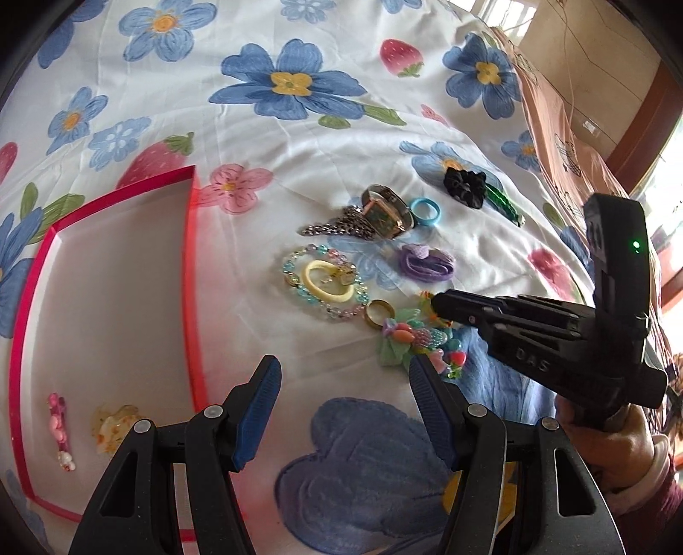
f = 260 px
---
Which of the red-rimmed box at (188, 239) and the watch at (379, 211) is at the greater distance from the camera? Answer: watch
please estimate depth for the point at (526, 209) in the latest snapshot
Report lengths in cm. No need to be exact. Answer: 35
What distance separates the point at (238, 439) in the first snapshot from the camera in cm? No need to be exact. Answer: 6
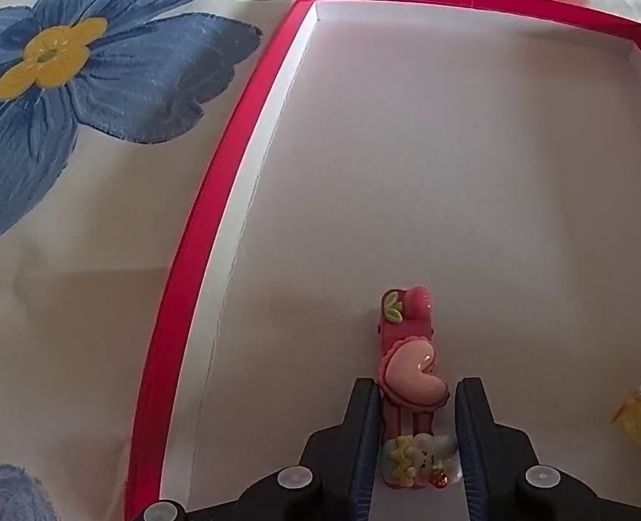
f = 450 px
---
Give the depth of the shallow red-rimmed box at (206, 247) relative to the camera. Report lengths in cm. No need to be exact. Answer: 15
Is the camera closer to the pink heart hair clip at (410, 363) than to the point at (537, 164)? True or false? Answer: true
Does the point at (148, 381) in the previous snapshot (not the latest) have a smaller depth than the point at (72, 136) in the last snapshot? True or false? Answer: true
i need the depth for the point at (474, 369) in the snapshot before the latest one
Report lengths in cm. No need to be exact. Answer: 17
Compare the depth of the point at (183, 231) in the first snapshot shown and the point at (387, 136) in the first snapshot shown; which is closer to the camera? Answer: point at (183, 231) in the first snapshot shown
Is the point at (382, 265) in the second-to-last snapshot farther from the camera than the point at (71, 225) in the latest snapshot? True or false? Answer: true
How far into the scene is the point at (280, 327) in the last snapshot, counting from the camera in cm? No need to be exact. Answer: 15
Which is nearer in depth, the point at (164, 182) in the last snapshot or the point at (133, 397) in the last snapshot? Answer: point at (133, 397) in the last snapshot
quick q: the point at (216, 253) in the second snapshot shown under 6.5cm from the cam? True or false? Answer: false
